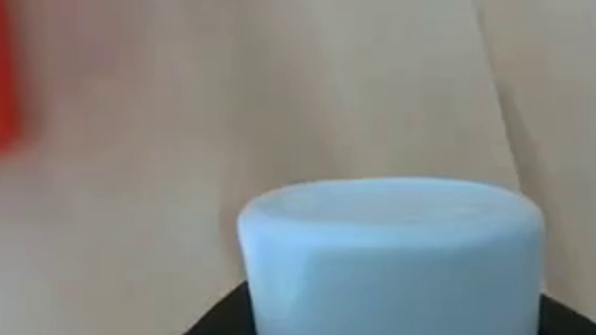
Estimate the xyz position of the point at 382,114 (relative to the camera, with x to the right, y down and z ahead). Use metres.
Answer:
(0.025, -0.015, 0.198)

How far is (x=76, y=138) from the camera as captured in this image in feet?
0.71

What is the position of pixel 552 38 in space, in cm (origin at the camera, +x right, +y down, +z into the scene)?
(7.1, -3.6, 18.8)

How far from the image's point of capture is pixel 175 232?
0.694ft

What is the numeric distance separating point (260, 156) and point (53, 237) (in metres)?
0.07

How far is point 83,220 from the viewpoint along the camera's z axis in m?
0.22

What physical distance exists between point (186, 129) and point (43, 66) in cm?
5.0

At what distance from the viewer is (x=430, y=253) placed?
8.0 centimetres

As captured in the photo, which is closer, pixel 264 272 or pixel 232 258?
pixel 264 272

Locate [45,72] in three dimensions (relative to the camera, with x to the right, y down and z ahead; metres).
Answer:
(-0.078, -0.029, 0.216)

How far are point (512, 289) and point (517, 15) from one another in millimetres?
124

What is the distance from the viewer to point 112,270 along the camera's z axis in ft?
0.71

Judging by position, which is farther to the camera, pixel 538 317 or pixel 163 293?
pixel 163 293

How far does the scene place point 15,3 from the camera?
0.22 metres

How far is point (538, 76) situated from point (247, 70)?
84 mm

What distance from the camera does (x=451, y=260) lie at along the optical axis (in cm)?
8.1

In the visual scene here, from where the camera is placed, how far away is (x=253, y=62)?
204 mm

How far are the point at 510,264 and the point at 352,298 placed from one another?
20mm

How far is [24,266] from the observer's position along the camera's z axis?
8.71 inches

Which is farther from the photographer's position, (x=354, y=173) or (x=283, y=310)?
(x=354, y=173)

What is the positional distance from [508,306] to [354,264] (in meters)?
0.02
